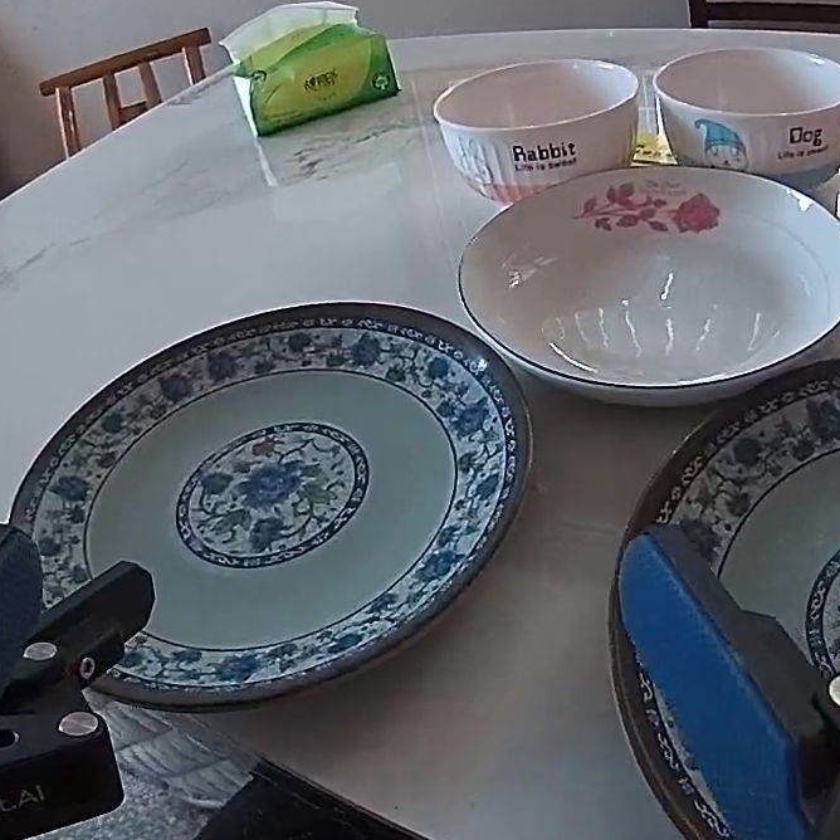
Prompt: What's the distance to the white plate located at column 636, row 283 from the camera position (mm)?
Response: Approximately 328 millimetres

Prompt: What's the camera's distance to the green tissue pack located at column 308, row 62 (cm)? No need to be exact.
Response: Approximately 63 centimetres

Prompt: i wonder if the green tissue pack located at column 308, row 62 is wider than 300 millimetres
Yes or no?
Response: No

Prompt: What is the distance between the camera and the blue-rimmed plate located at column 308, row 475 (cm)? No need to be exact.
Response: Approximately 28 centimetres

